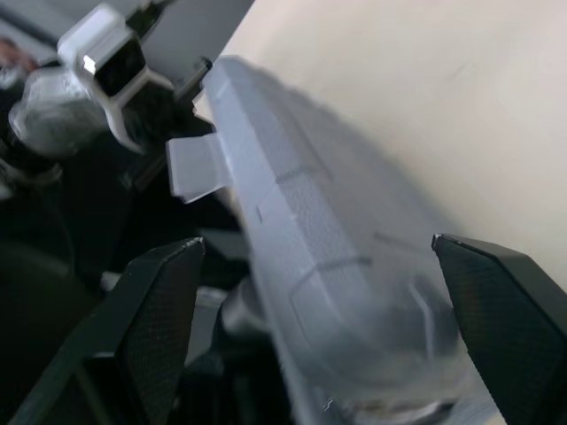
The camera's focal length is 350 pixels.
Distance, point (164, 85) to the lid seen at (328, 266)? Reply in plain English.
Somewhere around 9.4 inches.
distance camera the lid seen at (328, 266)
Reply in plain English.
It's 3.4 inches away.
How far back from the lens is point (299, 149)? Reply in plain English.
Looks like 5.1 inches.
What's the range from the camera to point (428, 362)? Reply in plain English.
Somewhere near 3.3 inches.
point (485, 273) vs point (291, 149), which is further away
Reply in plain English.
Point (291, 149), it's more distant.
So which is further, point (140, 94) or point (325, 348)? Reply in plain English.
My answer is point (140, 94).
What depth does the camera see point (164, 85) at? Reply in plain English.
Estimated at 10.7 inches.
